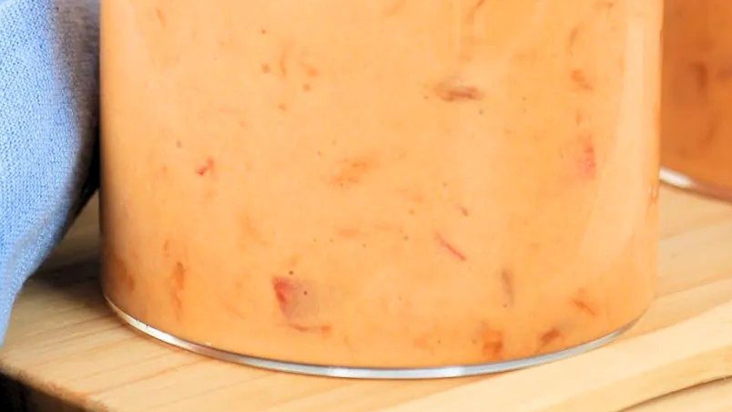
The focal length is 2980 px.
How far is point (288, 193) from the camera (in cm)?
42.4
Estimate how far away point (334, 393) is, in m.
0.426
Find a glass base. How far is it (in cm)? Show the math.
Location: (357, 373)
Edges: (112, 311), (628, 329)
Size in the image = √((628 - 112)² + (329 - 311)²) = 516 px
Physical size ≈ 7.5 cm
Depth = focal length · physical size / size in the image = 2980 · 7.5 / 516 = 43.3 cm
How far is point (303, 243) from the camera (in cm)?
42.5
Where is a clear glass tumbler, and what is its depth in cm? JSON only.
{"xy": [380, 23], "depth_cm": 41.6}
